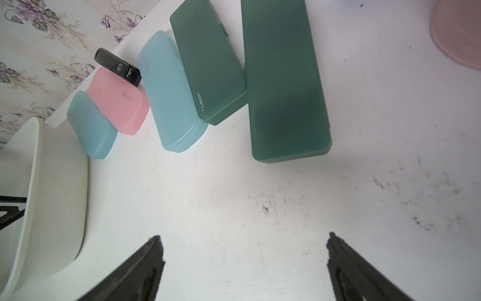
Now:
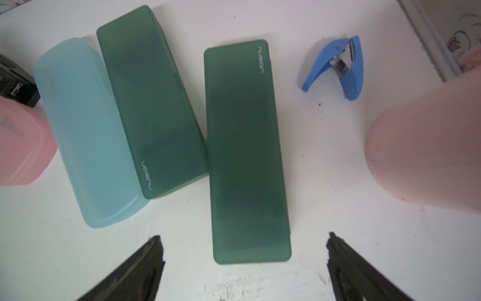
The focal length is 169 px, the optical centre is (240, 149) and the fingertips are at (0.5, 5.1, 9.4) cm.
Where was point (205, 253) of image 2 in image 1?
[247, 165]
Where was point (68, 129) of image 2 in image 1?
[154, 89]
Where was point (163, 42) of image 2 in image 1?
[210, 6]
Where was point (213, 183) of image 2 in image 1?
[251, 97]
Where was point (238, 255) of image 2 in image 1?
[275, 152]
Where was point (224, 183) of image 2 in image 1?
[260, 94]
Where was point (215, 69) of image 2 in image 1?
[250, 7]
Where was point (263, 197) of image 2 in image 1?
[298, 96]
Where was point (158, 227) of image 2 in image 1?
[211, 151]
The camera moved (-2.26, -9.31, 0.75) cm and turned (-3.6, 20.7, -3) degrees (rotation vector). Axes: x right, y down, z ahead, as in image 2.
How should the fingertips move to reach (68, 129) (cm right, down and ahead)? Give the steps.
In image 1: (154, 89)
Lens distortion: small
Corrected for the turn = (154, 89) rotated by (3.6, -20.7, 3) degrees = (55, 47)
Disparity in y = 47 - 129 = -82 px
Pixels from centre = 47 - 149 = -102 px
Depth = (focal length × move down - pixels from centre × move ahead) / disparity = (169 × (-9.31) - (-102) × 0.75) / (-82) = (-1573.39 - (-76.5)) / (-82) = -1496.89 / (-82) = 18.3 cm
Right of the camera ≈ -18.8 cm
Down from the camera ≈ -2.1 cm
Offset = (right, down, depth) - fingertips = (-18.8, -2.1, 18.3) - (0.5, 5.1, 9.4) = (-19.3, -7.2, 8.9) cm
Is that point where the fingertips would close? no
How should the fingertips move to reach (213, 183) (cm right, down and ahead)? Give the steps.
In image 1: (251, 97)
Lens distortion: small
Corrected for the turn = (251, 97) rotated by (3.6, -20.7, 3) degrees = (191, 82)
Disparity in y = 82 - 183 = -101 px
Pixels from centre = 82 - 149 = -67 px
Depth = (focal length × move down - pixels from centre × move ahead) / disparity = (169 × (-9.31) - (-67) × 0.75) / (-101) = (-1573.39 - (-50.25)) / (-101) = -1523.14 / (-101) = 15.1 cm
Right of the camera ≈ -2.4 cm
Down from the camera ≈ 2.8 cm
Offset = (right, down, depth) - fingertips = (-2.4, 2.8, 15.1) - (0.5, 5.1, 9.4) = (-2.9, -2.3, 5.7) cm
Is that point where the fingertips would close? no
